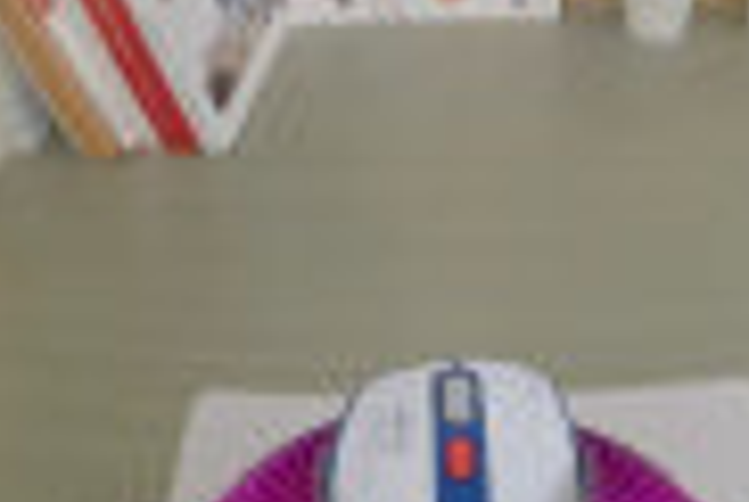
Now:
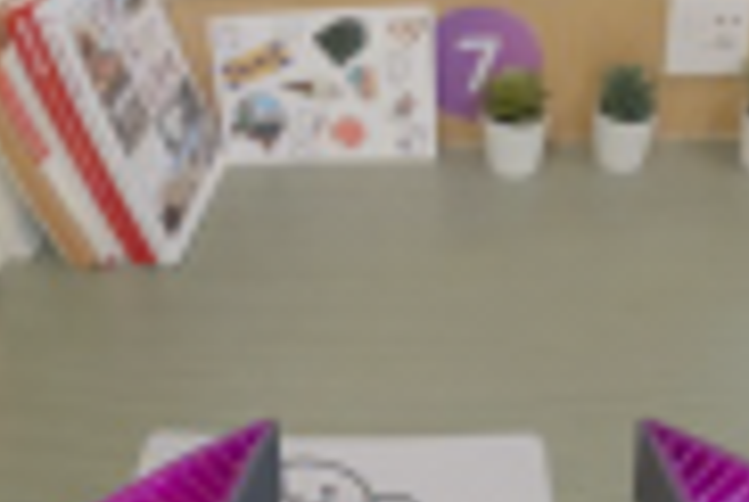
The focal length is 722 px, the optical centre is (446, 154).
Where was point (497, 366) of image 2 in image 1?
[685, 284]
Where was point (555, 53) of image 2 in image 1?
out of view
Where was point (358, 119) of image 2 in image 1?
out of view
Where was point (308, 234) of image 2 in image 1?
[404, 108]
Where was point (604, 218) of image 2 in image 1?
out of view
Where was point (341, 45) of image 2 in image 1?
out of view
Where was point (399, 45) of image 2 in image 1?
out of view
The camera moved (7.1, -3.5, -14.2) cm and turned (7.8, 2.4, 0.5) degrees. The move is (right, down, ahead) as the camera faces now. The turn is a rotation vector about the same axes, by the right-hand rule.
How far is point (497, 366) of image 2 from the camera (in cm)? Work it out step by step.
In image 1: (685, 284)
Lens distortion: too large to triangulate
Estimated depth ≈ 47.9 cm
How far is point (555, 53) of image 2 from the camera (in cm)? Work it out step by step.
In image 1: out of view, so can't triangulate
Estimated depth ≈ 66.7 cm
